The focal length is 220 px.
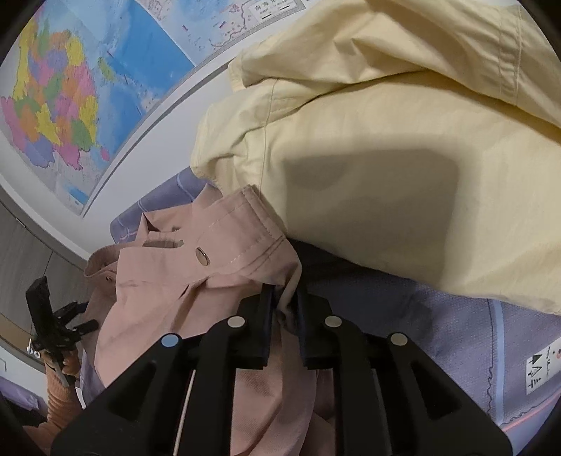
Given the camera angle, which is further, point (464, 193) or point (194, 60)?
point (194, 60)

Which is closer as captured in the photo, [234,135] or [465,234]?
[465,234]

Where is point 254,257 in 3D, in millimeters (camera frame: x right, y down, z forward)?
(-14, 14, 112)

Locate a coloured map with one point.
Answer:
(70, 88)

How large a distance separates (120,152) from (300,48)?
13.31 inches

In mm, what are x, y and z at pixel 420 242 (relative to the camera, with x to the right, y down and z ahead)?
(62, 5, 84)

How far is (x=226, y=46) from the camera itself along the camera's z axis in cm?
14.1

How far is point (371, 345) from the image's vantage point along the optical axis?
7.0cm

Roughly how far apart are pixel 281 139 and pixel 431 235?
0.091 meters

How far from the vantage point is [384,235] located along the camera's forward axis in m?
0.095

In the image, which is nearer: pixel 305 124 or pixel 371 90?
pixel 371 90

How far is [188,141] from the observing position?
24.7 cm

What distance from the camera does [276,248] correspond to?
113 mm

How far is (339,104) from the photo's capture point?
9.3 cm

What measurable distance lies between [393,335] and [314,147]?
91 mm

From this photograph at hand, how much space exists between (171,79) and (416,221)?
25.4 centimetres

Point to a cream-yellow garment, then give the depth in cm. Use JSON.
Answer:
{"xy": [386, 158], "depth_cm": 8.2}

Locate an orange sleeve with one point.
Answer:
(60, 386)

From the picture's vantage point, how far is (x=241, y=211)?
0.112m

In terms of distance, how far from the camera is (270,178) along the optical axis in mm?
123
